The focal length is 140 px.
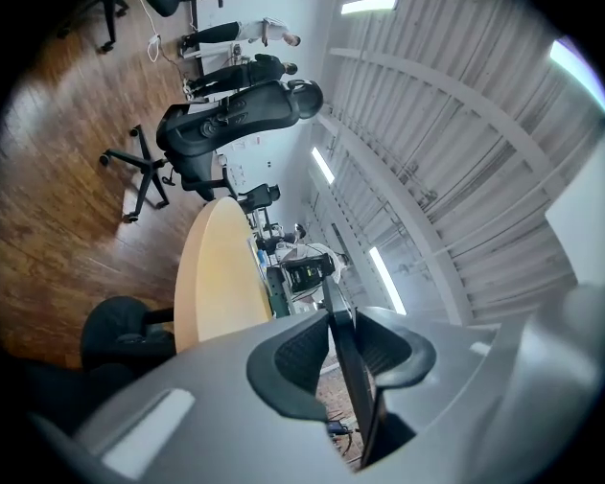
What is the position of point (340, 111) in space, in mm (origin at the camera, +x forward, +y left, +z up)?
(2565, -864, 2974)

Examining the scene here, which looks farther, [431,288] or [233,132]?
[431,288]

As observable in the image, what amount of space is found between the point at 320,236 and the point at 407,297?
123.86 inches

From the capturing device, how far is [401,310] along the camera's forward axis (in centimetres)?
181.6

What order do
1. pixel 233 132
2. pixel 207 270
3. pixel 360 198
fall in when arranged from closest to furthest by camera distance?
pixel 207 270
pixel 233 132
pixel 360 198

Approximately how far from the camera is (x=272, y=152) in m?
3.558

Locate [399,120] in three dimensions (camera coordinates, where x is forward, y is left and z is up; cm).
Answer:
(151.0, -142.8, 180.9)

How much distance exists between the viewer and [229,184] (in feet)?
2.313

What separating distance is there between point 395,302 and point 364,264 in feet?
4.868

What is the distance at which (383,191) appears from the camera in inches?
79.42

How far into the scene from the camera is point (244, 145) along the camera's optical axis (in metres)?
3.040

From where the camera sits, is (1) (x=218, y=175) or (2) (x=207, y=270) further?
(1) (x=218, y=175)

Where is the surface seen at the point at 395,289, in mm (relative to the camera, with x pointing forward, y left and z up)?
(1885, -1388, -720)

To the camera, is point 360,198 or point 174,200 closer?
point 174,200

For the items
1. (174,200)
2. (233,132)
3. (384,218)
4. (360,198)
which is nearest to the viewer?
(233,132)

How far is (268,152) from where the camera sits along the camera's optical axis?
3.511m

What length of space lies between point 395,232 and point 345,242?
1503 mm

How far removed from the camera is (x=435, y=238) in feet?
5.039

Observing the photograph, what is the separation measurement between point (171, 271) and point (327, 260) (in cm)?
127.4

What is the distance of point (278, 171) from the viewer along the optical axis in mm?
4165

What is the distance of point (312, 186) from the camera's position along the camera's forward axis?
16.332 ft

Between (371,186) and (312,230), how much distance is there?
261.4cm

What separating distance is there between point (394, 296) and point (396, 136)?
97.36 inches
